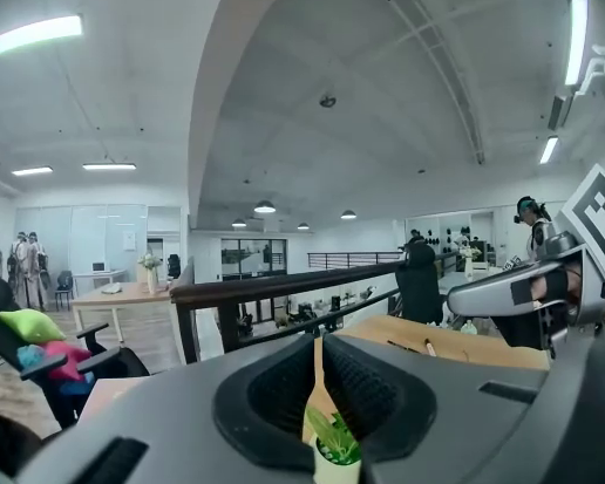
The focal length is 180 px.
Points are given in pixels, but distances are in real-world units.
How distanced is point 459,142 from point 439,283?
12.635 ft

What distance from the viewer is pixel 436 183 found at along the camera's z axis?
4.519m

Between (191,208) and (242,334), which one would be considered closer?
(191,208)

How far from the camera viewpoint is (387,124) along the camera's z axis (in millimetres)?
2959

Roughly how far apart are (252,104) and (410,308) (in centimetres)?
357.2

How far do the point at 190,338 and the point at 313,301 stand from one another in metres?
8.644

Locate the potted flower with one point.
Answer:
(335, 455)

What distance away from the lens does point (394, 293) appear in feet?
3.990

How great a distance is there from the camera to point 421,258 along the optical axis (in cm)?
107.8

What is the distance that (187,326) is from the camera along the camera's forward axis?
1.665 feet

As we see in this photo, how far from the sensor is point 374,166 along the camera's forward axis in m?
4.780

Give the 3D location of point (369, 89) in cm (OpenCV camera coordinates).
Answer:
(99.1, -239.7, 216.5)

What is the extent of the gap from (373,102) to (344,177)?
3.188 metres

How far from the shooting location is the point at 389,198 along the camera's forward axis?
19.005 ft

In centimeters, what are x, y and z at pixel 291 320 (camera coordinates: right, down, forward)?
(-57.6, 378.4, 808.5)

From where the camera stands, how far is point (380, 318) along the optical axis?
0.833m

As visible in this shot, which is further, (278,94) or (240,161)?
(240,161)

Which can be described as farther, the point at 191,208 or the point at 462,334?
the point at 191,208
